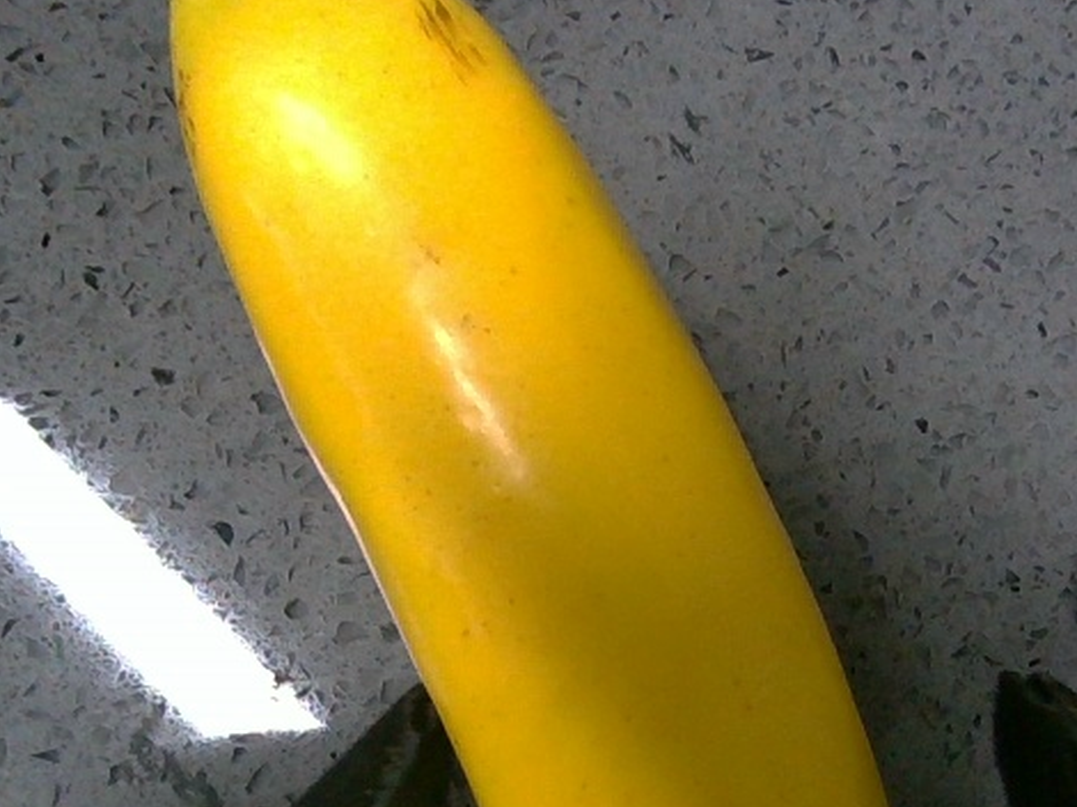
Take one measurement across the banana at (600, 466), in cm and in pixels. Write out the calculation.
True size ~ 3.5 cm
Edges: (370, 560), (727, 415)
Apparent size = sqrt((727 - 370)**2 + (560 - 415)**2) = 385 px
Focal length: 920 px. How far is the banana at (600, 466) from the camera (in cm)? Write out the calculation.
Depth = focal length * true size / apparent size = 920 * 3.5 / 385 = 8.4 cm
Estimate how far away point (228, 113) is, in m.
0.08
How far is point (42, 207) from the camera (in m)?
0.11
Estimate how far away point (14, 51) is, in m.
0.11
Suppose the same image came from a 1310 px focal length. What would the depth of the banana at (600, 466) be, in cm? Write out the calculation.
Depth = focal length * true size / apparent size = 1310 * 3.5 / 385 = 11.9 cm
